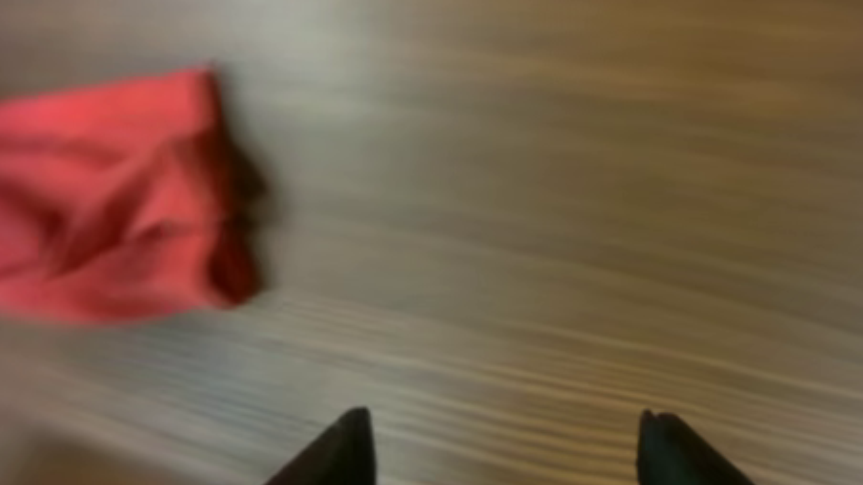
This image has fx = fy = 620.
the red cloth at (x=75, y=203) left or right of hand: left
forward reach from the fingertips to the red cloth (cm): 26
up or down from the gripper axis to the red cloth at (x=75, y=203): down
